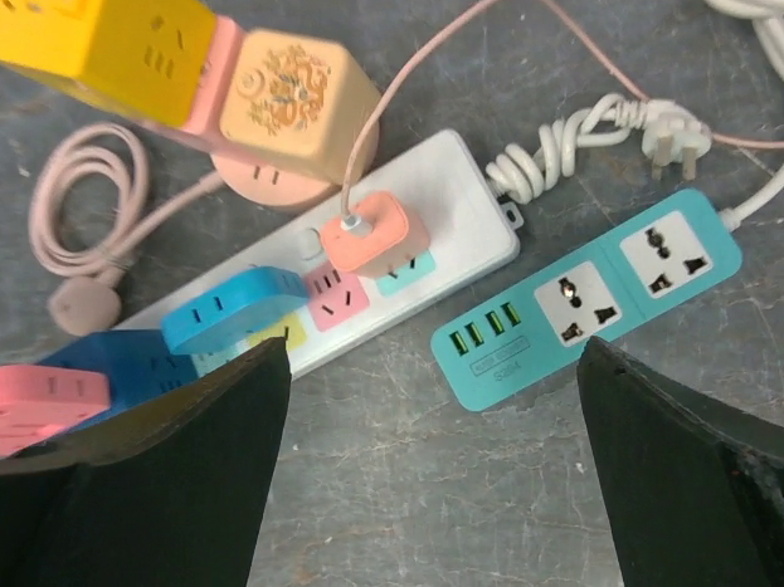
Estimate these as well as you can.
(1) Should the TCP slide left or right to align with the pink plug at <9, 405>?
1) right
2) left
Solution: 2
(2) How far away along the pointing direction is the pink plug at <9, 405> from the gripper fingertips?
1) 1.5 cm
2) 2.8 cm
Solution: 1
